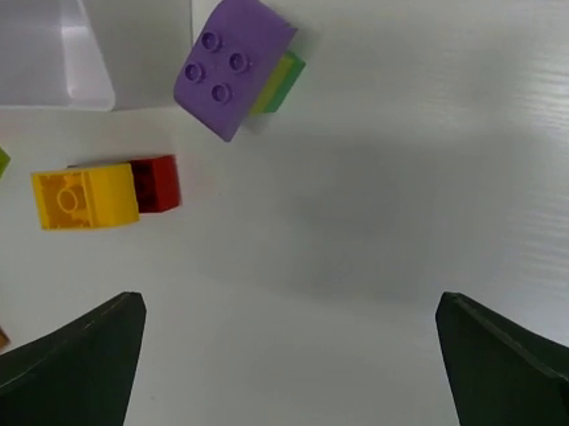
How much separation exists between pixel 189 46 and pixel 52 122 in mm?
116

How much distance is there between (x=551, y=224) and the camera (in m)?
0.247

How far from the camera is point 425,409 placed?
0.292 metres

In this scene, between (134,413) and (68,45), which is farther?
(134,413)

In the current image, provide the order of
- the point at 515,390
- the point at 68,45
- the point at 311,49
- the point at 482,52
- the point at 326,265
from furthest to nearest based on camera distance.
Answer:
the point at 68,45, the point at 326,265, the point at 311,49, the point at 482,52, the point at 515,390

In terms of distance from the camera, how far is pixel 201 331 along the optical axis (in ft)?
1.106

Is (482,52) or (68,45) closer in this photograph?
(482,52)

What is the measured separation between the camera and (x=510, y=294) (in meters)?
0.261

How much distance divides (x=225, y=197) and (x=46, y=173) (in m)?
0.097

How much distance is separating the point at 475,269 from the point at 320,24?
149mm

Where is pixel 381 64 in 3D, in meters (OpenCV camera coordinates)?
(0.049, -0.074, 0.261)

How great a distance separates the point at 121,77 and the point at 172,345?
0.608 feet

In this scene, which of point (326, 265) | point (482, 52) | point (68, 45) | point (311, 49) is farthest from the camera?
point (68, 45)

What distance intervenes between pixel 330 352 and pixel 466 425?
18.8 centimetres

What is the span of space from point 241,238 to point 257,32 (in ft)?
0.415

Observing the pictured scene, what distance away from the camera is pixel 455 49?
24.7 centimetres

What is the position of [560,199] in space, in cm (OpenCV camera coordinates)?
(13.2, -0.7, 24.3)

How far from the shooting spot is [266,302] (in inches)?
12.37

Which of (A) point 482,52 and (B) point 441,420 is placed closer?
(A) point 482,52

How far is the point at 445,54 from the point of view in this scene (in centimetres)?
24.9

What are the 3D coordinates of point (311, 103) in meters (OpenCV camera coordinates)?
(0.014, -0.058, 0.278)

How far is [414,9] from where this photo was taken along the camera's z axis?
0.250 metres

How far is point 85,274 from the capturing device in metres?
0.362
